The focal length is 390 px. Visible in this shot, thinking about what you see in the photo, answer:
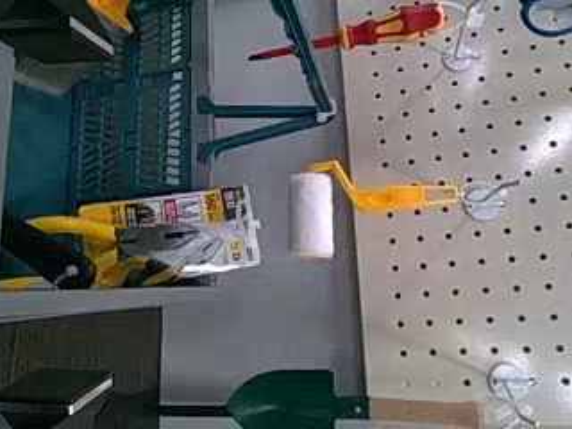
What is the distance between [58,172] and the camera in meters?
0.38

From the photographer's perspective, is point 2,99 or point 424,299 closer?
point 2,99

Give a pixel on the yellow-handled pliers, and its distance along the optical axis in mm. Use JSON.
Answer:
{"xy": [161, 229], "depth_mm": 317}

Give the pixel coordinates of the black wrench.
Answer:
(40, 251)

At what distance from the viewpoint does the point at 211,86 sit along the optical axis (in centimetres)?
35.9

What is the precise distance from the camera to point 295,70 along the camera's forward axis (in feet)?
1.73

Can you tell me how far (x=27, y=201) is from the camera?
34.3cm

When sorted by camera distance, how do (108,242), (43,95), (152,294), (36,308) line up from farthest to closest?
(43,95) > (108,242) > (152,294) > (36,308)

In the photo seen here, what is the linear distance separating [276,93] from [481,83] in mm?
257

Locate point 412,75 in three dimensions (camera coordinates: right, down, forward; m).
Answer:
(0.148, -0.163, 0.446)

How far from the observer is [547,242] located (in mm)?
368

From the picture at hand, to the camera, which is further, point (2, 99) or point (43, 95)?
point (43, 95)

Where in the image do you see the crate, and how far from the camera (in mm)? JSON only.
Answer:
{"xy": [126, 108], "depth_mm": 379}

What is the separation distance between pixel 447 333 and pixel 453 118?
232mm

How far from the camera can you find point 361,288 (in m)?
0.41

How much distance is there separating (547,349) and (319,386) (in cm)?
22.2

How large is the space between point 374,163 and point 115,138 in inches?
10.63

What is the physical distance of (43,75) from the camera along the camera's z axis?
0.35m

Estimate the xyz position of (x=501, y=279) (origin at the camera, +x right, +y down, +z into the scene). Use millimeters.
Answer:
(216, 66, 374)

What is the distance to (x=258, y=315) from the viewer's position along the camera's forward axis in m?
0.47
